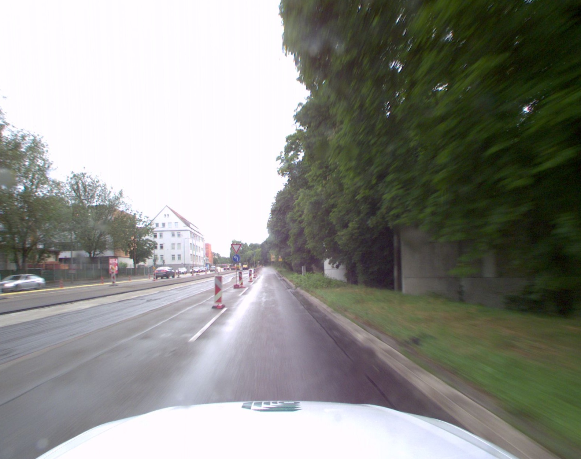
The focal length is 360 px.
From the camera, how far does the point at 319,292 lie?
1669cm

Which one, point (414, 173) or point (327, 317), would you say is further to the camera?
point (327, 317)

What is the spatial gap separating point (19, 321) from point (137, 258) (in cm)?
6576

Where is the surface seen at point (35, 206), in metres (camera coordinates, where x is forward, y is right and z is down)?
(31.49, -23.61, -2.07)

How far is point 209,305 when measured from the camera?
13751 millimetres

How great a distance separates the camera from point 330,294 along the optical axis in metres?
15.1

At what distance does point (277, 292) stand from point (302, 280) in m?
4.64

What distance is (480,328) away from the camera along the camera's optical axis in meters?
7.06

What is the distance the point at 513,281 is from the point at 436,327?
8642mm

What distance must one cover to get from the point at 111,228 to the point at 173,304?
4153 centimetres

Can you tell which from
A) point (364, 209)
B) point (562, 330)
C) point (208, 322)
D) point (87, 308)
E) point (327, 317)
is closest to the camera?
point (562, 330)

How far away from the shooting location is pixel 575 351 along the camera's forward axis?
17.8 feet

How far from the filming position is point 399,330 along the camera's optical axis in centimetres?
673

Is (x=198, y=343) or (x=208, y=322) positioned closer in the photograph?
(x=198, y=343)

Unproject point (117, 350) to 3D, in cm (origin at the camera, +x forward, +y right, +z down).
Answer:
(616, -320, 220)

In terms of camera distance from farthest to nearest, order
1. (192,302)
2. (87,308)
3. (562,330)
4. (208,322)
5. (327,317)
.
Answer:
(192,302), (87,308), (327,317), (208,322), (562,330)

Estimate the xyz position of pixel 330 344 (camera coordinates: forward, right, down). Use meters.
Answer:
(6.86, 0.77, 2.23)

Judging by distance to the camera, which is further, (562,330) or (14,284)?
(14,284)

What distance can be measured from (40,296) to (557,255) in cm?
2131

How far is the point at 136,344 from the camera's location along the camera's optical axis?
6.80 m

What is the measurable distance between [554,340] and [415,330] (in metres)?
2.25

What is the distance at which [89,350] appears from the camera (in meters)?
6.25

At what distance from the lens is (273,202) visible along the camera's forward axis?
54.8 meters
